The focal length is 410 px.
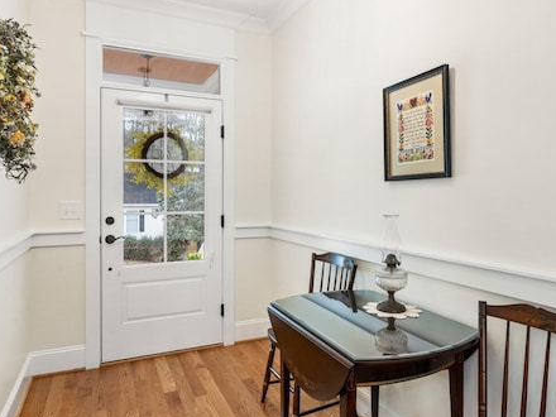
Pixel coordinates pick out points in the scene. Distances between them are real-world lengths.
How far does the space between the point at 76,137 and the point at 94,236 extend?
0.72 m

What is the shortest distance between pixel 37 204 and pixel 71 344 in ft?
3.32

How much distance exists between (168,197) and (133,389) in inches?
52.7

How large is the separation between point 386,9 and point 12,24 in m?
1.73

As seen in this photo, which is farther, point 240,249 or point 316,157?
point 240,249

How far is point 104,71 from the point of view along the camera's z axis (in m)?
3.03

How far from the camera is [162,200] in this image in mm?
3201

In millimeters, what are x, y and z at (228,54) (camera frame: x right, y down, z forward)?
(-411, -1279, 3350)

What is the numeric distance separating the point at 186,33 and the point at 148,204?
4.53ft

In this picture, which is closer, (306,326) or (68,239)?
(306,326)

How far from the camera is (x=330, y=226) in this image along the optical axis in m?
2.64

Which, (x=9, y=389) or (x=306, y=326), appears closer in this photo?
(x=306, y=326)

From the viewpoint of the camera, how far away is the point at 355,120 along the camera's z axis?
2336mm

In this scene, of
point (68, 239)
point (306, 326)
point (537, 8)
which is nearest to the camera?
point (537, 8)

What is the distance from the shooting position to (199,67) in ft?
10.9

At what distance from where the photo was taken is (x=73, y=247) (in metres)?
2.98

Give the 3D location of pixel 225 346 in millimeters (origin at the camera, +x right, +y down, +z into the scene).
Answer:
(-417, 1108, 3385)

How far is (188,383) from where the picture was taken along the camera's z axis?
2.78 metres

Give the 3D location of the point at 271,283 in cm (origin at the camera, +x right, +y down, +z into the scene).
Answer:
(-5, 64, 358)

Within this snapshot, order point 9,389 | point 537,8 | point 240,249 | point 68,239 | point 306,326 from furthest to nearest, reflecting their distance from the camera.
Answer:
point 240,249
point 68,239
point 9,389
point 306,326
point 537,8

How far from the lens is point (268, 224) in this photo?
3.54 meters

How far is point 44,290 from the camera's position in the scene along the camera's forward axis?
293 centimetres

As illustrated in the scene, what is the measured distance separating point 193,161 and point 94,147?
720mm
